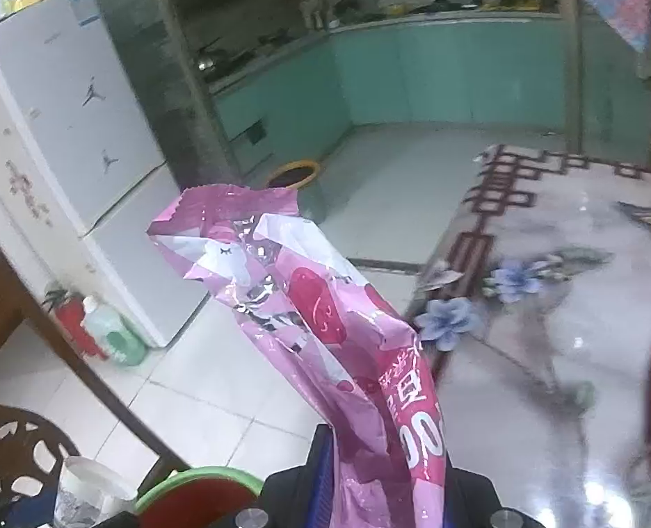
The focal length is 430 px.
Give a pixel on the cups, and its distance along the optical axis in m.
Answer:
(87, 493), 0.170 m

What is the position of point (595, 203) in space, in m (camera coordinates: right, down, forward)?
(0.340, -0.092, 0.469)

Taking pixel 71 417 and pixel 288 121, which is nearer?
pixel 71 417

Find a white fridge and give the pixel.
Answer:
(49, 146)

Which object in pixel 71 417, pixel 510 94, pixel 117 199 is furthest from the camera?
pixel 510 94

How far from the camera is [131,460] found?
1.291 meters

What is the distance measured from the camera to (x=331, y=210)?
2.123 meters

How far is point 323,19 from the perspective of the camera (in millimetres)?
2586

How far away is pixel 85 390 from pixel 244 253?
6.451ft

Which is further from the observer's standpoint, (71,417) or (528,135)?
(528,135)

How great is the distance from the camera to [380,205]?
202.0 cm

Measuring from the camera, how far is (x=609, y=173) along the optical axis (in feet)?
1.689

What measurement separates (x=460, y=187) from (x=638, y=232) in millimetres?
1609

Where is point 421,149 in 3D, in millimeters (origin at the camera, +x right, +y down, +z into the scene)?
(537, -679, 2392)

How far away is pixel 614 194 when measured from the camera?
474 millimetres

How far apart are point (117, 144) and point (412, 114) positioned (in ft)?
6.136

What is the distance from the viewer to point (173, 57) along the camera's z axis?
138.7cm

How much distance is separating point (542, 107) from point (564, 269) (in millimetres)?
2216

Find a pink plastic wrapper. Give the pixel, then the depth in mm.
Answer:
(334, 340), 105 mm

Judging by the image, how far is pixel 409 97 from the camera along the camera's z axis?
2560mm
